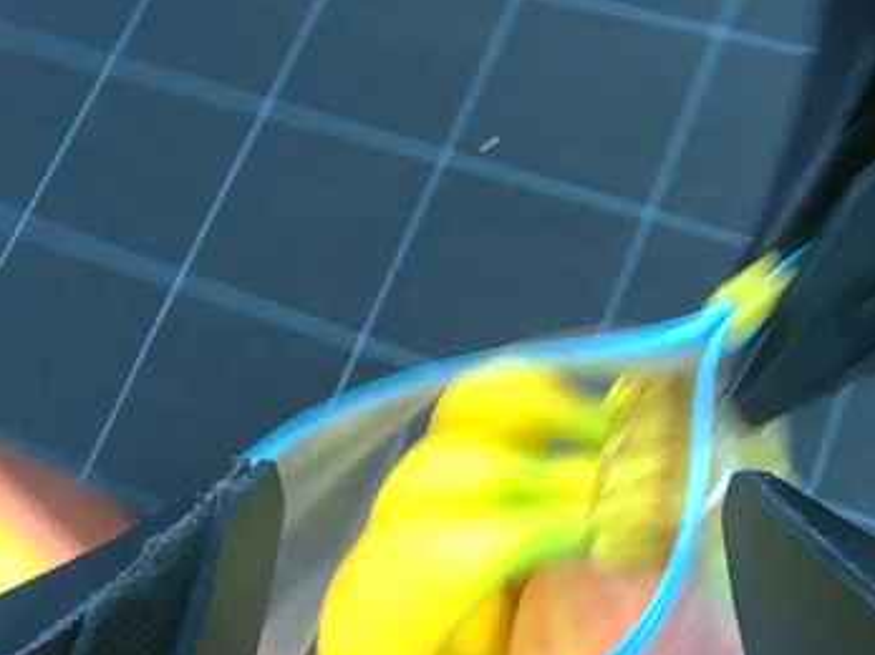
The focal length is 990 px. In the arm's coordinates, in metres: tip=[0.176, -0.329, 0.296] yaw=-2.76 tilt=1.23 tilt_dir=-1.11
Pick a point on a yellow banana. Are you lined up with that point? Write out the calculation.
Yellow banana: at (510, 401)
Spot straight below the gripper: (586, 569)
Offset right in the picture ≈ -0.015 m
Offset up in the picture ≈ 0.040 m
Picture right, in the arm's axes = (cos(yaw), sin(yaw)) = (cos(-2.76), sin(-2.76)) = (-0.928, -0.372)
Picture up, in the arm's axes = (-sin(yaw), cos(yaw)) = (0.372, -0.928)
Move = offset right · picture right + offset up · picture up = -0.015 · (-0.928, -0.372) + 0.040 · (0.372, -0.928) = (0.029, -0.032) m
Goal = tip + move = (0.176, -0.329) + (0.029, -0.032) = (0.205, -0.361) m
Length of the move = √(0.029² + (-0.032)²) = 0.043 m
Lined up (within 0.02 m)? 0.043 ≥ 0.02, so no
